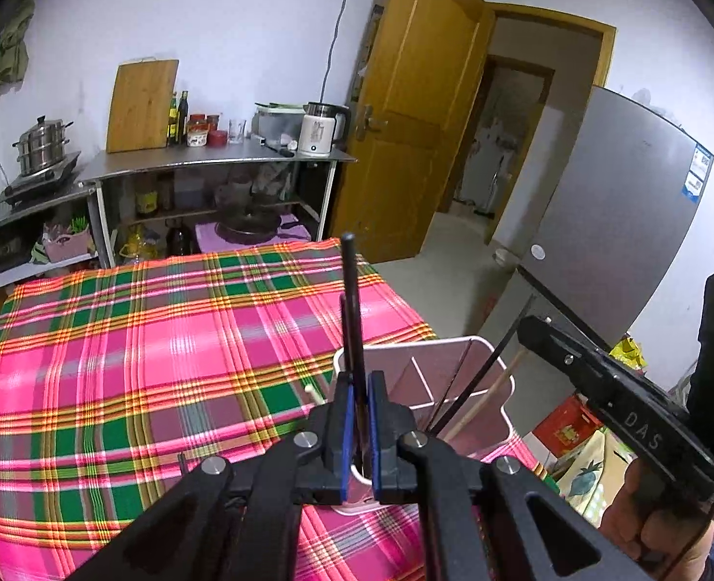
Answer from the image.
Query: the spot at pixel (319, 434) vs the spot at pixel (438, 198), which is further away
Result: the spot at pixel (438, 198)
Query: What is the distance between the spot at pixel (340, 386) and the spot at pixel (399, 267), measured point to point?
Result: 196.2 centimetres
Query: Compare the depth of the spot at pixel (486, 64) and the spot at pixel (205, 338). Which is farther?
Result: the spot at pixel (486, 64)
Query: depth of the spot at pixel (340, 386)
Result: 10.7 centimetres
